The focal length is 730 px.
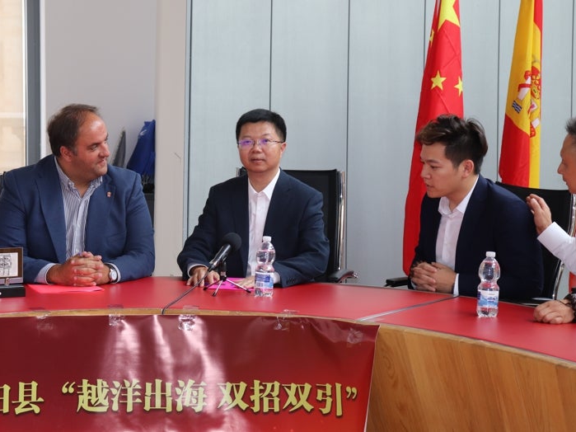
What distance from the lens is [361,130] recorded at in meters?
4.63

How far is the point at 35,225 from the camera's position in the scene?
109 inches

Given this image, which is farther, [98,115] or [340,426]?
[98,115]

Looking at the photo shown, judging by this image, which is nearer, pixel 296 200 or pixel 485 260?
pixel 485 260

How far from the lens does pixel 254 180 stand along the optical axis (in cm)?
302

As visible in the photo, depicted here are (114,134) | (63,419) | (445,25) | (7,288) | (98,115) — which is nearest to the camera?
(63,419)

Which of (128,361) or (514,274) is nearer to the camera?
(128,361)

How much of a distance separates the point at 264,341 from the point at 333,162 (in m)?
2.64

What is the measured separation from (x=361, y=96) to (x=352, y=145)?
315 mm

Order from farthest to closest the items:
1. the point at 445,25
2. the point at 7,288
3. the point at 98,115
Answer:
the point at 445,25, the point at 98,115, the point at 7,288

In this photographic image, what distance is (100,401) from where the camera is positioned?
1.97 metres

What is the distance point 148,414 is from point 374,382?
0.64 m

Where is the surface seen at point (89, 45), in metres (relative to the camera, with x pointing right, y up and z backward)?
(-1.62, 1.39, -5.94)

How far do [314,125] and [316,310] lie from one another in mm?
2470

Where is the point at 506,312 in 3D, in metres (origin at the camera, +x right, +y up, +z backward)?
(0.67, -0.30, -2.24)

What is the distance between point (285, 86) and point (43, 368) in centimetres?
284

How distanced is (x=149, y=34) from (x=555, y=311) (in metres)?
4.92

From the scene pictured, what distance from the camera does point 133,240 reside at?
114 inches

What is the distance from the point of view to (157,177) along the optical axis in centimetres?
440

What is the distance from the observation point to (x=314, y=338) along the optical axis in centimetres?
207

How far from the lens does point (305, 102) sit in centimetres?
451

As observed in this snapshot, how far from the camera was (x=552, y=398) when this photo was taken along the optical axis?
5.49 feet

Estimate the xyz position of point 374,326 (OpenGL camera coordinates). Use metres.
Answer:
(0.24, -0.30, -2.01)
